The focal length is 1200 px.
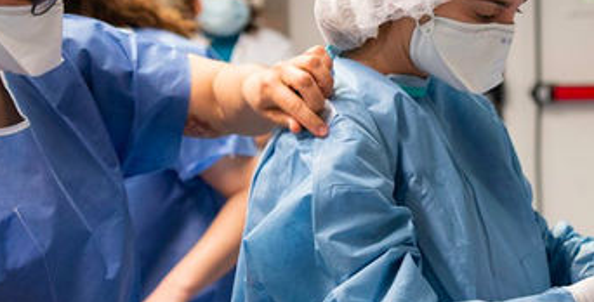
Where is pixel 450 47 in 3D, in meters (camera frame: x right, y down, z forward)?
(0.17, -0.11, 1.30)

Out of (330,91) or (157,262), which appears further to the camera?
(157,262)

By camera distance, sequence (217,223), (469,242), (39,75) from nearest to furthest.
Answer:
(469,242) → (39,75) → (217,223)

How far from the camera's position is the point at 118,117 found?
65.2 inches

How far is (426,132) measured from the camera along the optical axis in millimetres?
1296

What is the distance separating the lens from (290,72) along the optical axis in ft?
4.32

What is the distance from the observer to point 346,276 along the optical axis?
1.16 m

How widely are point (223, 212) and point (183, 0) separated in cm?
180

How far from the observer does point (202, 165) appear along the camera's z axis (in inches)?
79.9

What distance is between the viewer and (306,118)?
1255 millimetres

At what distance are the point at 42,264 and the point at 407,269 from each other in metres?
0.49

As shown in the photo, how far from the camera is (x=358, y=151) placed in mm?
1202

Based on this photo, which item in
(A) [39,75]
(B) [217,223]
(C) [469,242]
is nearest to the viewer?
(C) [469,242]

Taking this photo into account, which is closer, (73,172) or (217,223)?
(73,172)

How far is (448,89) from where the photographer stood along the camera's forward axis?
4.64ft

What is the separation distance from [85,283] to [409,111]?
1.55 feet

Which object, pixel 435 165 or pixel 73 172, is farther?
pixel 73 172

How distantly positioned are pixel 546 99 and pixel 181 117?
2.56 m

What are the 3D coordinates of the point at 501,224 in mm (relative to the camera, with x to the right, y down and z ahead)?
(227, 82, 1343)

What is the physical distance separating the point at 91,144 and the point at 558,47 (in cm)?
276

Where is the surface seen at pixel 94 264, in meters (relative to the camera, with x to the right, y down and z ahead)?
(-0.25, 0.14, 1.49)

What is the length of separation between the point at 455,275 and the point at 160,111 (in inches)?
22.6

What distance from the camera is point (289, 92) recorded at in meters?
1.31
